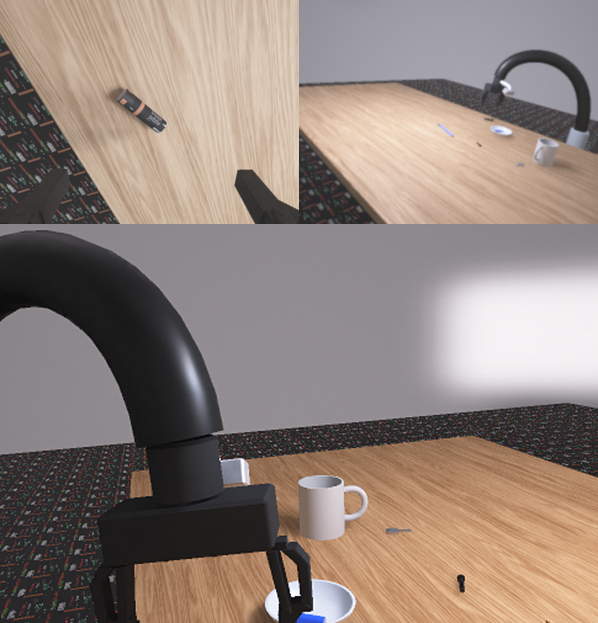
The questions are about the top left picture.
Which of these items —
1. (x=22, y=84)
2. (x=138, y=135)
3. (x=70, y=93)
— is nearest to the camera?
(x=70, y=93)

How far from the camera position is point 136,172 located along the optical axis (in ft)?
0.747

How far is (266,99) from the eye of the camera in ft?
0.653

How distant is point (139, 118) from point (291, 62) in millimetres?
147

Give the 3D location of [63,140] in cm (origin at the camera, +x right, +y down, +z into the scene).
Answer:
(-44.8, 14.9, 105.8)

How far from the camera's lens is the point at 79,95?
0.182m

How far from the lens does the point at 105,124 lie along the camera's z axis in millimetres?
198

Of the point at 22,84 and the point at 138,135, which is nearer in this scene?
the point at 138,135

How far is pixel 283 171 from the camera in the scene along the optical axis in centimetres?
24.6

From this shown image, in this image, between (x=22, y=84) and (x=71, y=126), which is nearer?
(x=71, y=126)

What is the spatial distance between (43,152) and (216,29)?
3.725 feet

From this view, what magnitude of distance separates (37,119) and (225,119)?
1.007 meters

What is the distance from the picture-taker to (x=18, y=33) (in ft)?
0.514

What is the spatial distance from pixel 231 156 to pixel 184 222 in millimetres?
120

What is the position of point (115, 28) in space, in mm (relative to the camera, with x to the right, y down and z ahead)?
(-26, -66, 160)

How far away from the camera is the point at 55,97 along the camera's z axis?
181mm

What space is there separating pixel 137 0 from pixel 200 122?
4.86 inches

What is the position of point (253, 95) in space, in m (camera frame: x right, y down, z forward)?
(0.102, -0.016, 0.196)

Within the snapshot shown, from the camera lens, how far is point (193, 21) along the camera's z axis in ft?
0.532

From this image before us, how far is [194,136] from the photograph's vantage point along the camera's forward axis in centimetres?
21.2

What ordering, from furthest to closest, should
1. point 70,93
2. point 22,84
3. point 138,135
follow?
point 22,84 > point 138,135 > point 70,93
